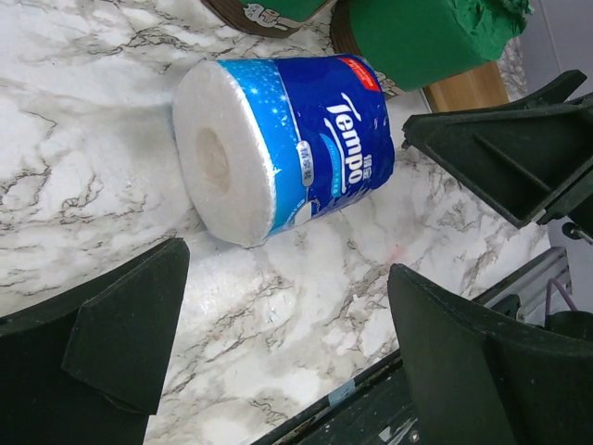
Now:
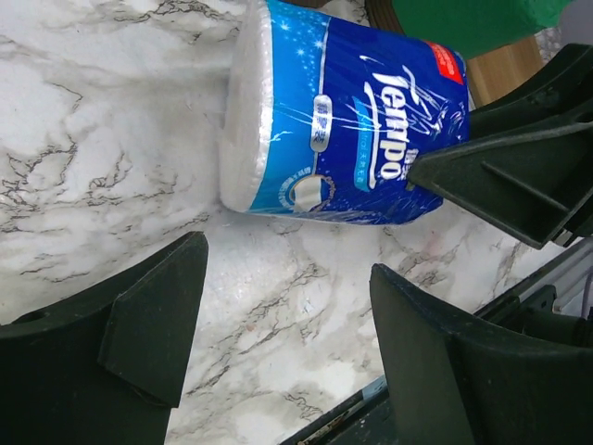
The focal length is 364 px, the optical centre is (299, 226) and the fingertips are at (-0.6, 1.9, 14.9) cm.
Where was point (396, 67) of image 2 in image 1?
[337, 97]
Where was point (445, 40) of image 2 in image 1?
[401, 68]
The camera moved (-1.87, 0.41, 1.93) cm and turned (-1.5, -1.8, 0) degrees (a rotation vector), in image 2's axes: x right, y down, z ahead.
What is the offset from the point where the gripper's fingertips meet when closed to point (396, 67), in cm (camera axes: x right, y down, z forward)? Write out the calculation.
Match in image 1: (337, 97)
Lens distortion: small
With the camera's turn undone = (337, 97) rotated by (1.5, 1.8, 0) degrees = (349, 86)
Disparity in x = 349 − 396 = -47 px
Pixels from centre = 349 − 299 = 50 px
Depth = (focal length × move right − pixels from centre × move ahead) ÷ disparity = (364 × (-1.87) − 50 × 1.93) ÷ (-47) = (-680.68 − 96.5) ÷ (-47) = -777.18 ÷ (-47) = 16.5 cm
Right of the camera = (x − centre x) × depth ÷ focal length = (396 − 299) × 16.5 ÷ 364 = 4.4 cm
Down from the camera = (y − centre y) × depth ÷ focal length = (67 − 226) × 16.5 ÷ 364 = -7.2 cm
Offset = (right, down, depth) − fingertips = (4.4, -7.2, 16.5) − (-0.6, 1.9, 14.9) = (5.0, -9.1, 1.6) cm
If I closed now, would that point be between the fingertips? no
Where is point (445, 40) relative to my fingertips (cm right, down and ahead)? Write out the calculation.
Match in image 1: (401, 68)
Lens distortion: small
With the camera's turn undone = (401, 68) rotated by (1.5, 1.8, 0) degrees = (415, 55)
Disparity in x = 415 − 445 = -30 px
Pixels from centre = 415 − 299 = 116 px
Depth = (focal length × move right − pixels from centre × move ahead) ÷ disparity = (364 × (-1.87) − 116 × 1.93) ÷ (-30) = (-680.68 − 223.88) ÷ (-30) = -904.56 ÷ (-30) = 30.2 cm
Right of the camera ≈ 12.3 cm
Down from the camera ≈ -15.7 cm
Offset = (right, down, depth) − fingertips = (12.3, -15.7, 30.2) − (-0.6, 1.9, 14.9) = (12.9, -17.6, 15.3) cm
If I closed now, would that point be between the fingertips? no
